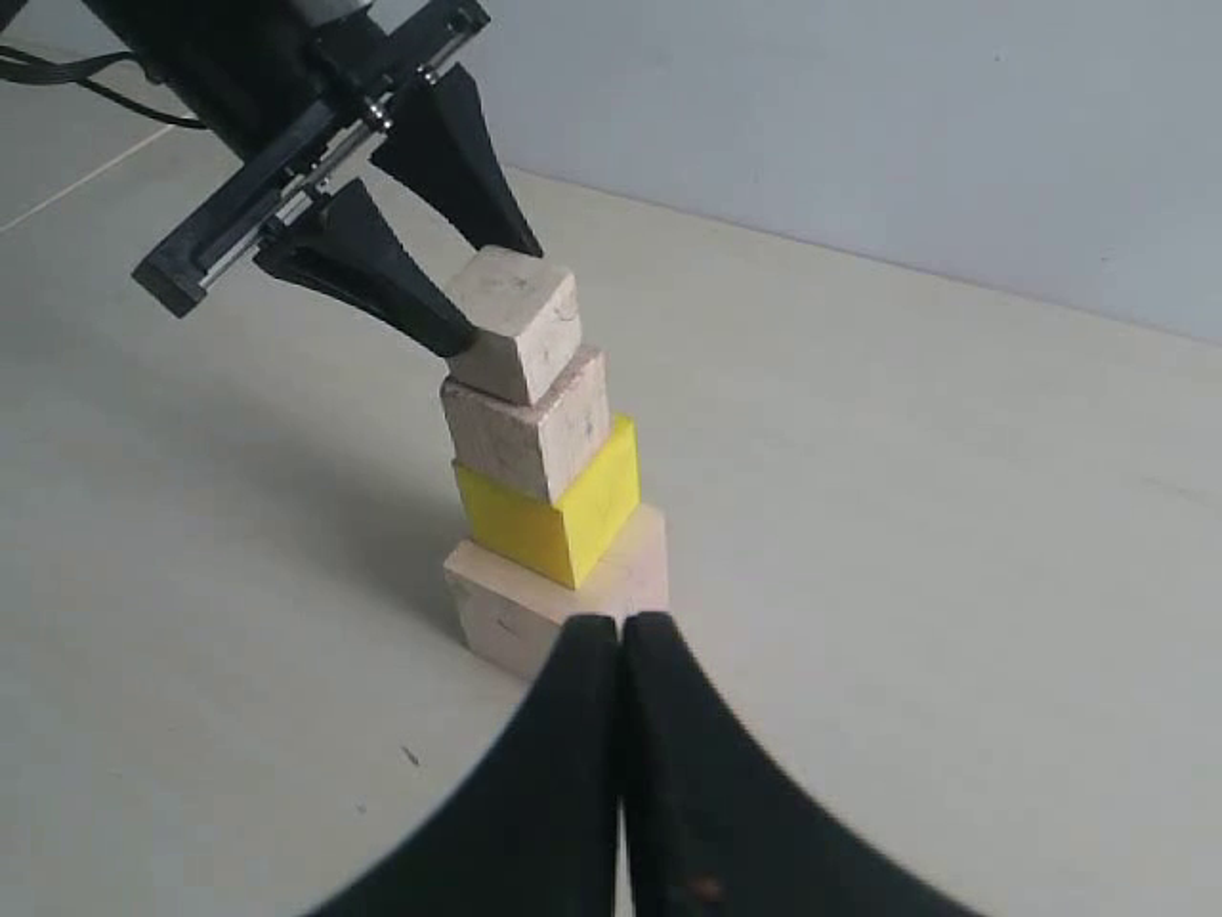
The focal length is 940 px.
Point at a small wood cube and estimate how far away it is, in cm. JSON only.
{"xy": [516, 297], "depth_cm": 35.1}
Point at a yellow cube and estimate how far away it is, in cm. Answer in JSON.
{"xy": [562, 539], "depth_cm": 41.2}
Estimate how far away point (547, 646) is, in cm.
45.4
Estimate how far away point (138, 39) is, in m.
0.32
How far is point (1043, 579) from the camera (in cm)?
51.6
